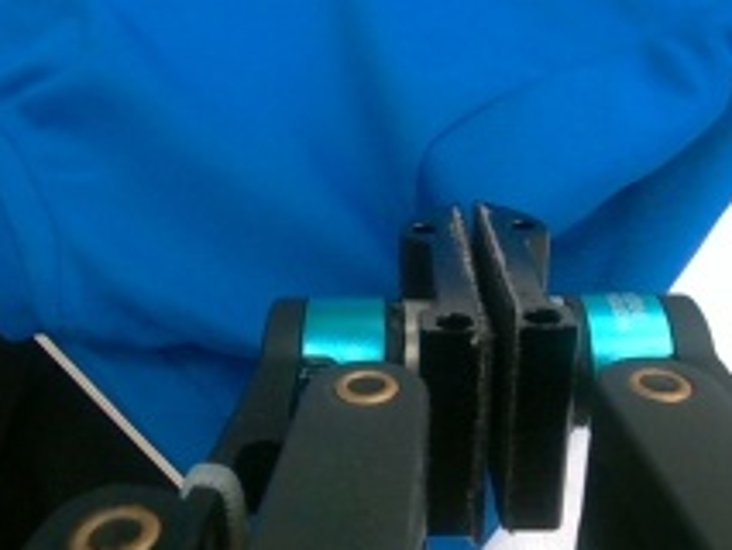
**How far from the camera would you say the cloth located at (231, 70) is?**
0.188 m

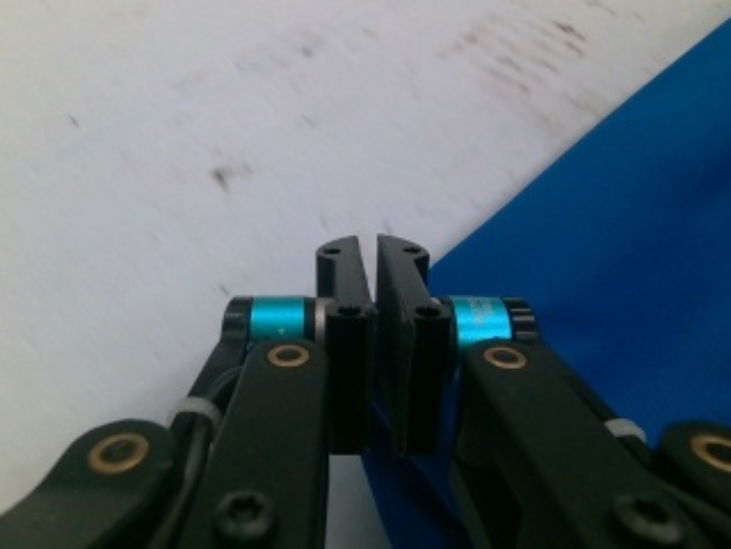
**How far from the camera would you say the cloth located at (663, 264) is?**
0.143 m

